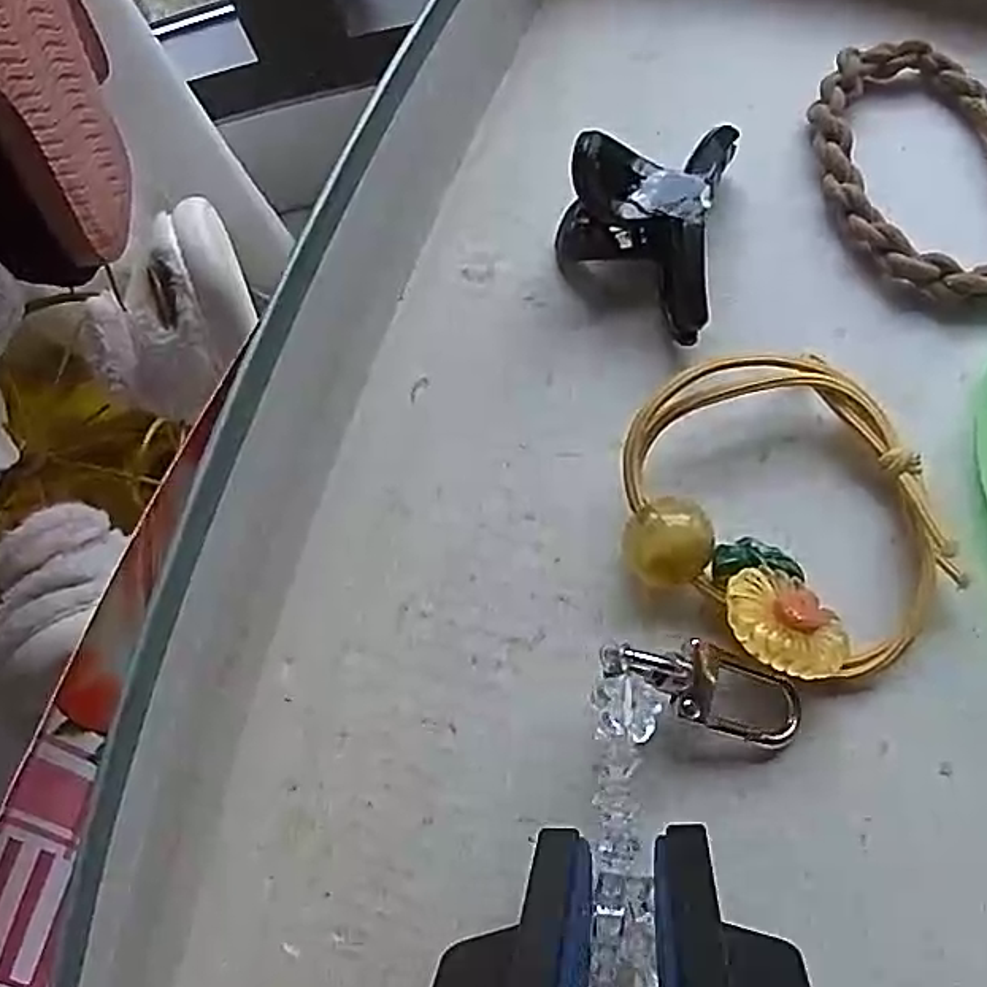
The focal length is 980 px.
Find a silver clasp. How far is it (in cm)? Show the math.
Pixel: (692, 676)
Opposite edges: (624, 644), (796, 730)
Size in the image = √((796 - 624)² + (730 - 644)²) = 192 px
Actual size ≈ 2.9 cm
Distance from the camera = focal length · actual size / size in the image = 980 · 2.9 / 192 = 14.8 cm
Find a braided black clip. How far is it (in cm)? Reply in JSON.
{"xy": [638, 211], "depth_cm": 15.0}
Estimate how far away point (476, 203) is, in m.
0.173
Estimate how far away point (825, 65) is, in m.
0.178
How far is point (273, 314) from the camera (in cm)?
13.2
